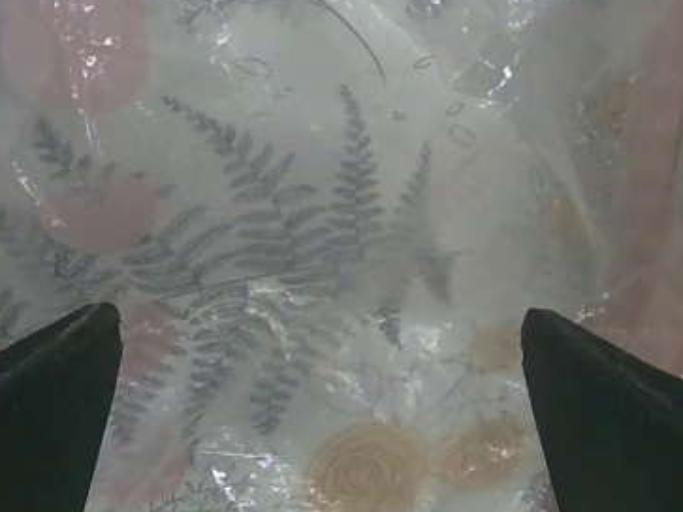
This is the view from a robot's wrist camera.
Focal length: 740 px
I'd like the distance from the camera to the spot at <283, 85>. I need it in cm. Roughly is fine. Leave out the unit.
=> 18
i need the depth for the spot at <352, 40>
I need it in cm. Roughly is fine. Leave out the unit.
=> 18
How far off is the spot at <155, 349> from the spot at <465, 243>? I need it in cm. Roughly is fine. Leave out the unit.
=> 9
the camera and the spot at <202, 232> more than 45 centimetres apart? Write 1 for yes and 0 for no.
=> 0
